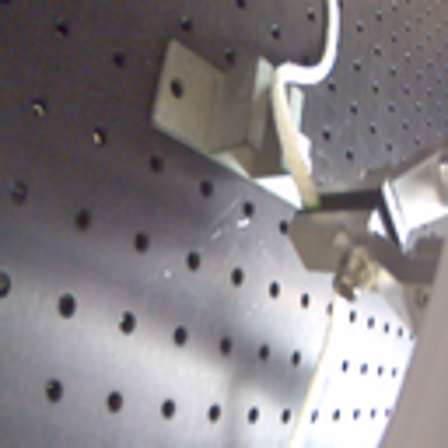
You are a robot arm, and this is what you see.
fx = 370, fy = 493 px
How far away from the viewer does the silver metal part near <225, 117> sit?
approx. 5.9in
